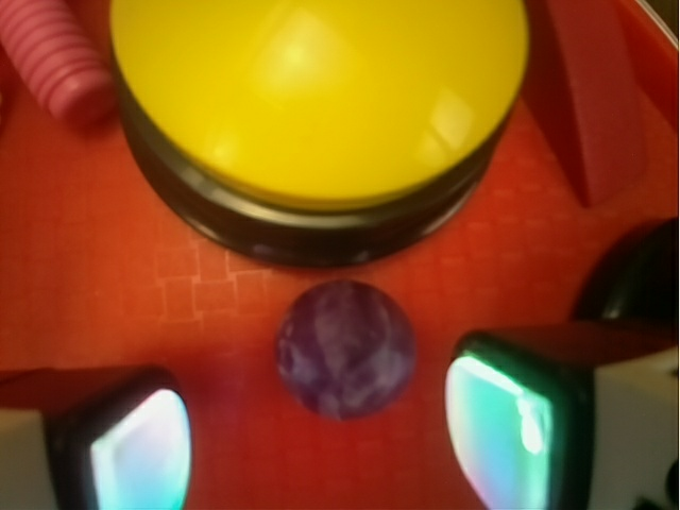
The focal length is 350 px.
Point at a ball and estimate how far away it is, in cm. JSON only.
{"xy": [345, 346], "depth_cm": 5.8}
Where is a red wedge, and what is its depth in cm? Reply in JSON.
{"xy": [590, 106], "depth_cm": 8.2}
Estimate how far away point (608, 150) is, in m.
0.087
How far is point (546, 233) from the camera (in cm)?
9.0
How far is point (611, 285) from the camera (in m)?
0.081
